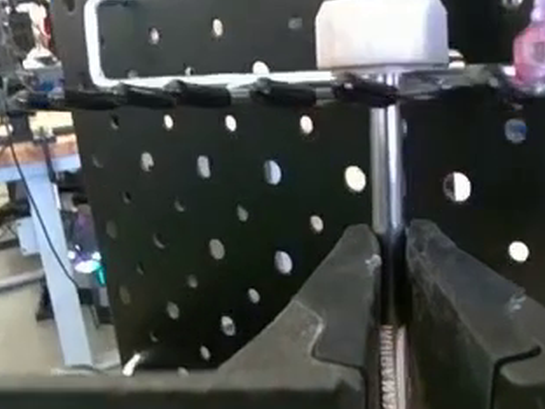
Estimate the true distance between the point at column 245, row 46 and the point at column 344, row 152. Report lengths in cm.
3.8 cm.
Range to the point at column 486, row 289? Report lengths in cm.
7.7 cm.
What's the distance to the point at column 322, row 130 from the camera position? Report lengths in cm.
13.5 cm.
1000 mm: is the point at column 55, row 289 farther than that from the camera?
Yes.
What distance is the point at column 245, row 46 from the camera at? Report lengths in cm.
14.3 cm.
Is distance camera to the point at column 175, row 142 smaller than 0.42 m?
Yes.
